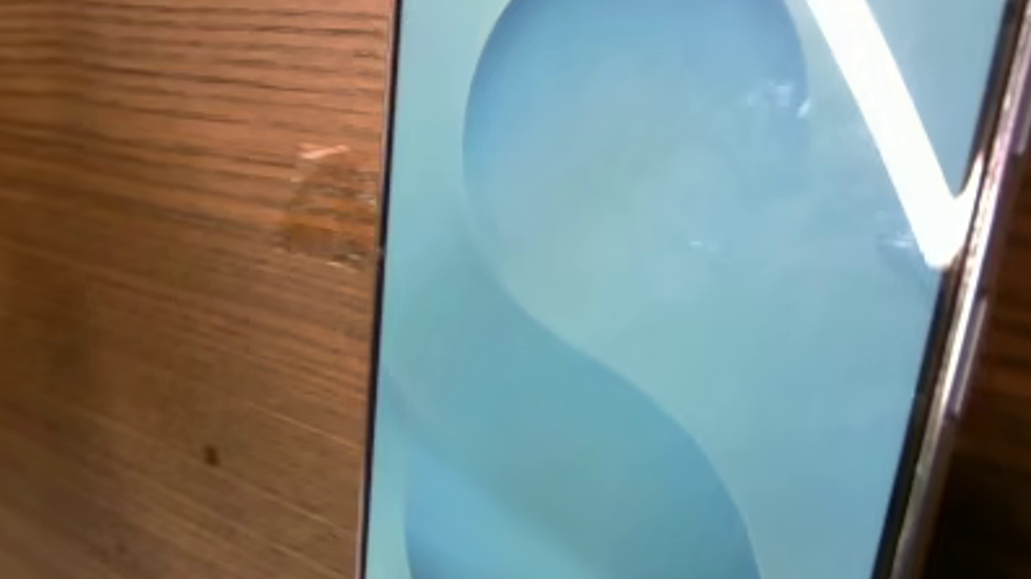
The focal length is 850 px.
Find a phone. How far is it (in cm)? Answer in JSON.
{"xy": [718, 79], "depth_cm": 7.8}
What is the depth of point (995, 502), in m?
0.08
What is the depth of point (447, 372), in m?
0.10
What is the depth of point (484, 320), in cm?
10.0
